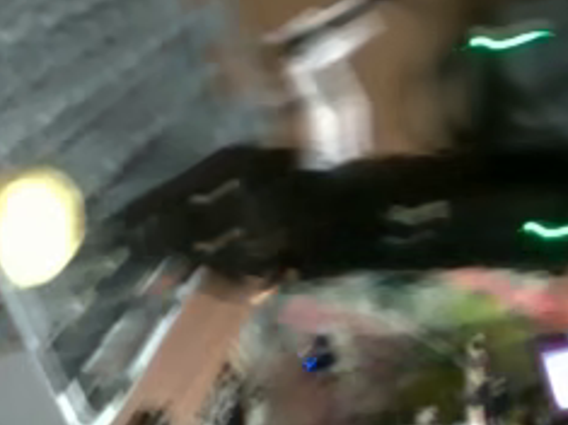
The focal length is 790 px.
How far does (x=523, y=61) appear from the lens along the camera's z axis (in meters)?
0.33

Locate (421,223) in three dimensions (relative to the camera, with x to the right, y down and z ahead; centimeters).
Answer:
(5.9, 0.5, 36.1)

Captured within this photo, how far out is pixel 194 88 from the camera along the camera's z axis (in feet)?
2.55

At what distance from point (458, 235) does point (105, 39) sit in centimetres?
39.8

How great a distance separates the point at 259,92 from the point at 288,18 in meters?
0.09

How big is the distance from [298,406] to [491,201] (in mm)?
2453

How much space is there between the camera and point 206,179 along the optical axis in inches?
14.92

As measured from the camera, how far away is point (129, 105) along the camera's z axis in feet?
2.17

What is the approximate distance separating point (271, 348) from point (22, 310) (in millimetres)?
2436

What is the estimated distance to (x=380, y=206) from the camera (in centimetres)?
36.3

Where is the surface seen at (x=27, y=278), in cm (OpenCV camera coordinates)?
(-13.4, 3.5, 39.5)

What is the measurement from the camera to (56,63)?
1.917 ft

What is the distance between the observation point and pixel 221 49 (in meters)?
0.83

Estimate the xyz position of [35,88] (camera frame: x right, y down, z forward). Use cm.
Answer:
(-18.5, -9.2, 56.0)

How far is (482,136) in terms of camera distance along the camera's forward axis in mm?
347

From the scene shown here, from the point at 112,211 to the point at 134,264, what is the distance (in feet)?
0.18

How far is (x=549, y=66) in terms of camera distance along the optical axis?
32.8 centimetres
